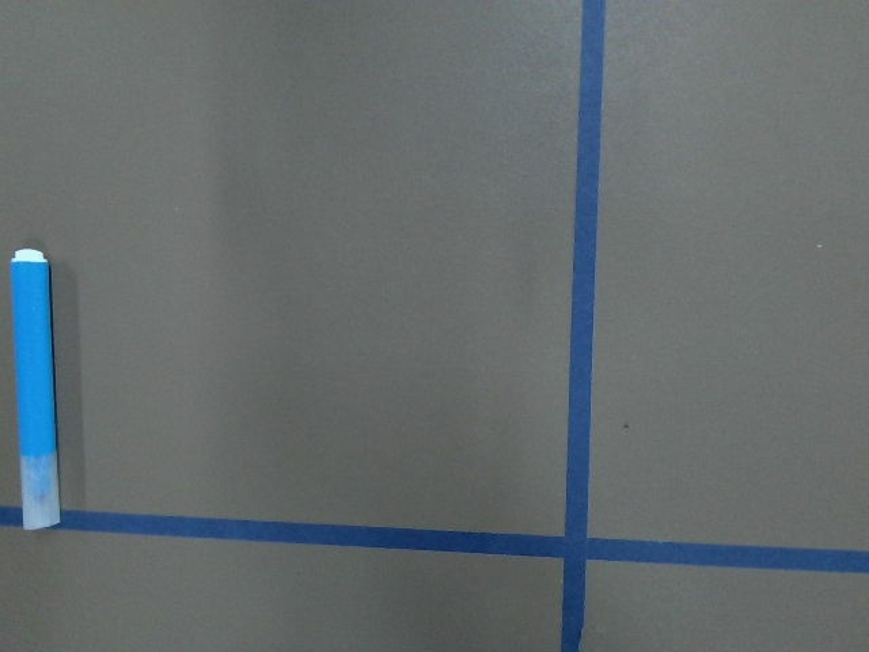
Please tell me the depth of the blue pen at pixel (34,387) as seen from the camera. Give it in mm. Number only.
298
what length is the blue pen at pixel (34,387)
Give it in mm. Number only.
136
